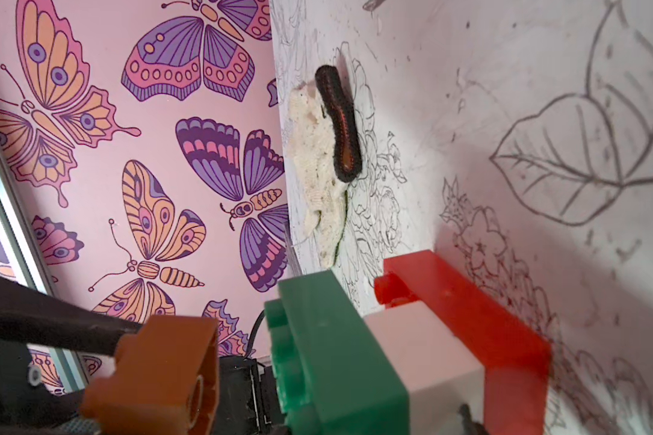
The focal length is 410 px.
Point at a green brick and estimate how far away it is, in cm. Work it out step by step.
Location: (337, 382)
Opposite edges: (285, 413), (404, 387)
Apparent size = sqrt((404 - 285)^2 + (413 - 387)^2) = 122 px
True size ≈ 2.6 cm
Depth = focal length * true size / apparent size = 410 * 2.6 / 122 = 8.7 cm
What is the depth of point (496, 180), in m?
0.11
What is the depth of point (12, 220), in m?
0.56
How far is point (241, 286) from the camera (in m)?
0.75
